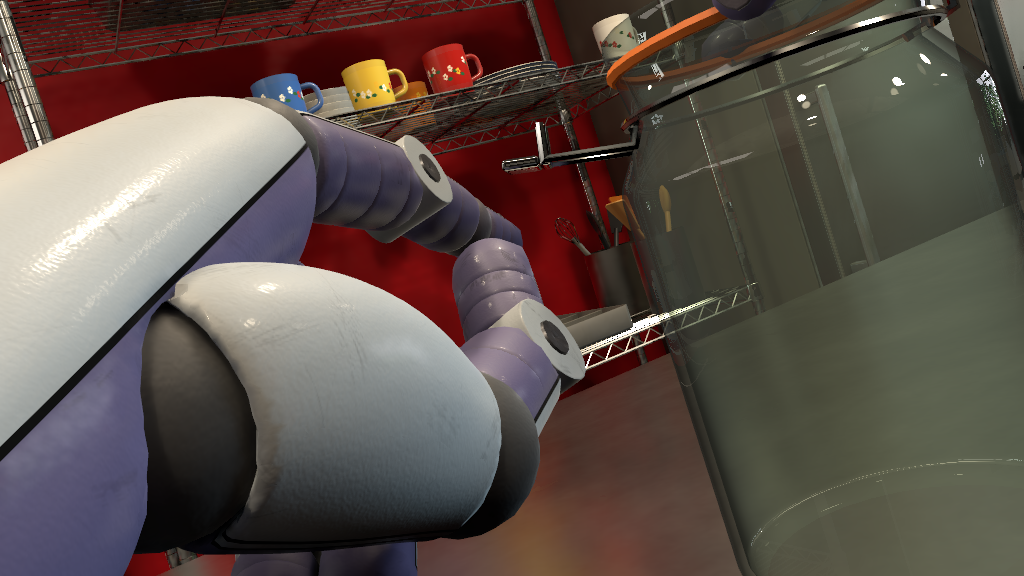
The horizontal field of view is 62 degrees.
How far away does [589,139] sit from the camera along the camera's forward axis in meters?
2.299

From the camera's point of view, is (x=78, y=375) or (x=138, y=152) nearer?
(x=78, y=375)

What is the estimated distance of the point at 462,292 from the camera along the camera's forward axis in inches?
6.74

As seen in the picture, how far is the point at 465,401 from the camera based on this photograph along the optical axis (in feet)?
0.345

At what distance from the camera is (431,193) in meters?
0.177

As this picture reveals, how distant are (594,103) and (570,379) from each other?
2190mm

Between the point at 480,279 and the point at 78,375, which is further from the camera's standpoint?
the point at 480,279

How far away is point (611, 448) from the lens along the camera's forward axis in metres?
0.448

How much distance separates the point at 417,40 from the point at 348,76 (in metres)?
0.635

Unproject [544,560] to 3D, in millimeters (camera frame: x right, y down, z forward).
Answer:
(12, 103, 319)

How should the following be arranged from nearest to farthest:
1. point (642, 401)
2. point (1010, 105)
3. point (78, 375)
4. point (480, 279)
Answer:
point (78, 375)
point (480, 279)
point (642, 401)
point (1010, 105)

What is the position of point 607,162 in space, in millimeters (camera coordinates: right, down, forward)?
(260, -341, 2299)

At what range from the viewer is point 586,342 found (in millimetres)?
1644

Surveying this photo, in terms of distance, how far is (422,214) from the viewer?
182 mm

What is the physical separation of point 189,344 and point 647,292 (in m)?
1.768

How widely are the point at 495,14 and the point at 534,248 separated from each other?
0.621m

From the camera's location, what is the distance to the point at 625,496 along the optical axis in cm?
36.3

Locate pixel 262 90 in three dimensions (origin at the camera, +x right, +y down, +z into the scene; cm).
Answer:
(-41.7, -33.0, 141.4)

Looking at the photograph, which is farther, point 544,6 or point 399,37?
point 544,6

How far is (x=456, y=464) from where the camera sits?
0.104m

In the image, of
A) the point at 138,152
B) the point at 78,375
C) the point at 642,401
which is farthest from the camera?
the point at 642,401

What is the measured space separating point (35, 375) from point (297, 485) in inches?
1.12

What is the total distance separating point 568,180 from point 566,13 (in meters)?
0.448
